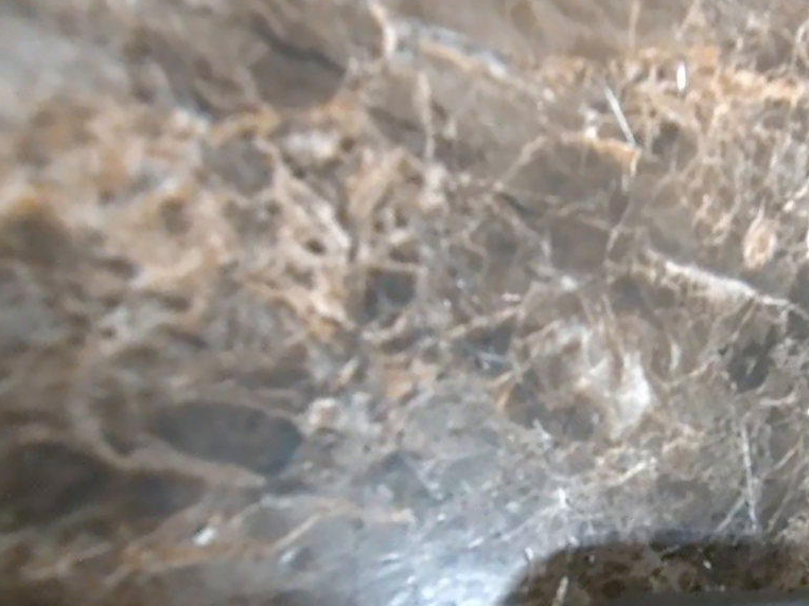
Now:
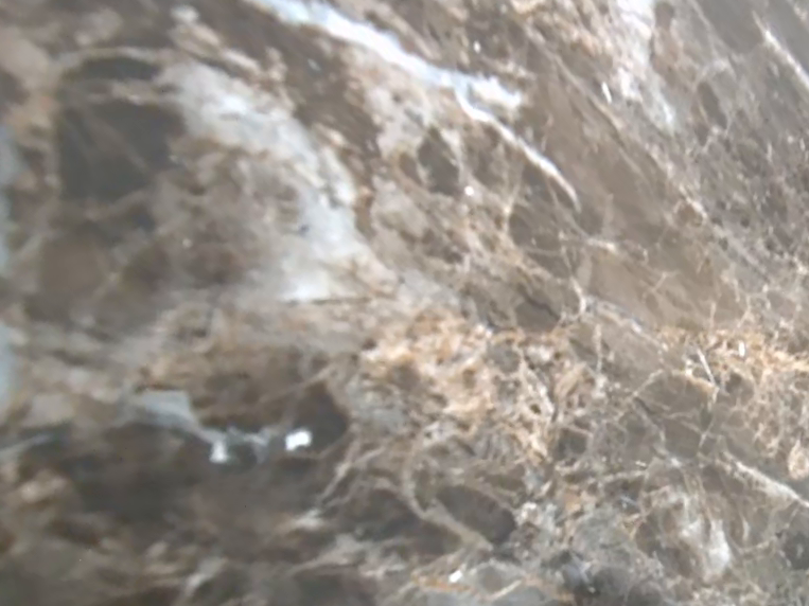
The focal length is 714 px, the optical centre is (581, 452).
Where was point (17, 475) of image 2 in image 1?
out of view
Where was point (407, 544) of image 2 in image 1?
[105, 513]
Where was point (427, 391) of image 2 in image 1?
[91, 257]
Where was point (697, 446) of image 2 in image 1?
[603, 251]
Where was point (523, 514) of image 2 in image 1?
[312, 419]
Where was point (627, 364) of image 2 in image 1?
[481, 138]
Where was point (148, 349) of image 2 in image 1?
out of view
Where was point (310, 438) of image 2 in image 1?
out of view
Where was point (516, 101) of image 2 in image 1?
out of view
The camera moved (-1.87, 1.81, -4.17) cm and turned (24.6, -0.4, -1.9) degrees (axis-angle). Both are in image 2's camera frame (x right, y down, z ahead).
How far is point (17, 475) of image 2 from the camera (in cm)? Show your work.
Match in image 1: out of view, so can't triangulate
Depth ~ 7.3 cm
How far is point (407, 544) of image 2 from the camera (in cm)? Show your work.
Match in image 1: (105, 513)
Lens distortion: small
Corrected for the turn = (105, 513) rotated by (-24.6, 0.4, 1.9) degrees = (40, 835)
Disparity in x = 40 - 407 = -367 px
Pixels from centre = 40 - 581 = -541 px
Depth = (focal length * move right - pixels from centre * move ahead) / disparity = (714 * (-1.87) - (-541) * (-4.17)) / (-367) = (-1335.18 - 2255.97) / (-367) = -3591.15 / (-367) = 9.8 cm
